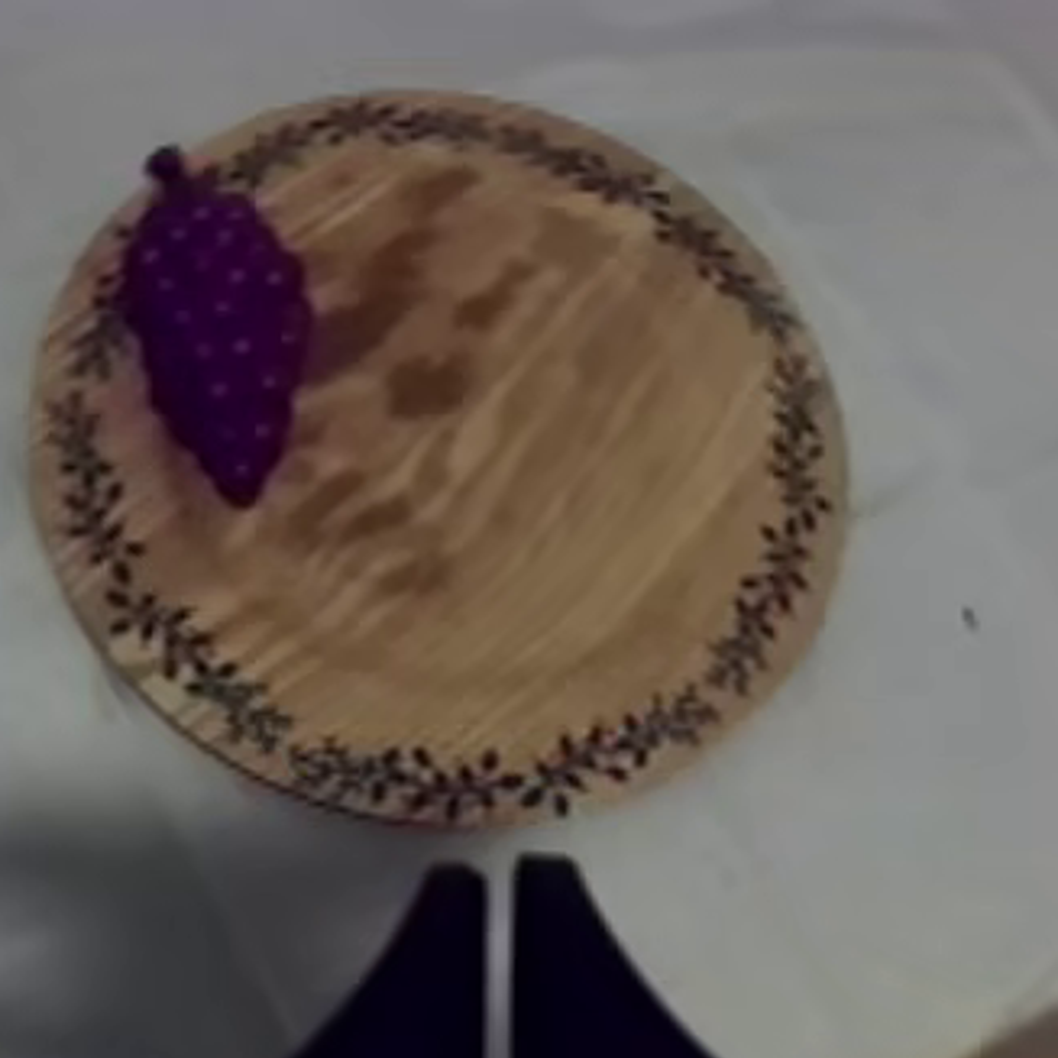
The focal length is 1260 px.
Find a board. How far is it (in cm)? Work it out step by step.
Location: (496, 486)
Edge pixels: (33, 459), (842, 459)
Size in pixels = 842 − 33 = 809 px
Actual size ≈ 30.1 cm
Distance = focal length × actual size / size in pixels = 1260 × 30.1 / 809 = 46.9 cm
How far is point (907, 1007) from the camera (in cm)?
42.5
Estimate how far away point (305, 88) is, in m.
0.498
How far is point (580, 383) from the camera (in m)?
0.476
